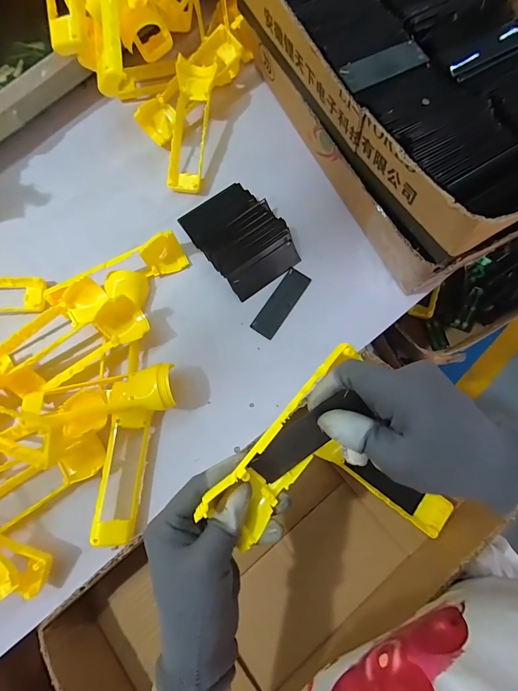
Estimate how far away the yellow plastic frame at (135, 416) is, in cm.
35.6
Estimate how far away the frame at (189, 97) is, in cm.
43.4
